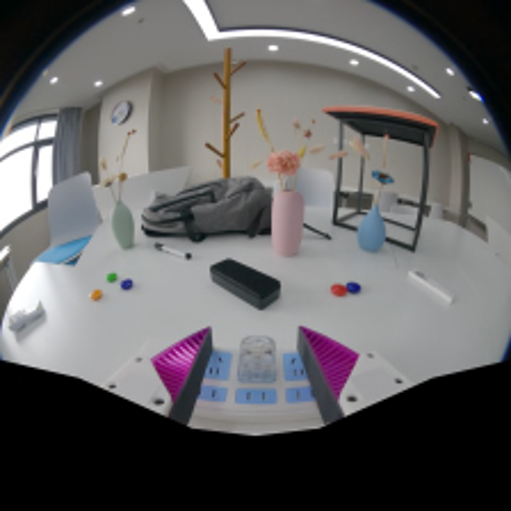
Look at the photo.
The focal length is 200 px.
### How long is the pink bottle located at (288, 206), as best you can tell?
14.6cm.

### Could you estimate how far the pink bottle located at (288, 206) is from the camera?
43.4cm.

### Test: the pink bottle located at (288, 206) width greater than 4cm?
Yes.

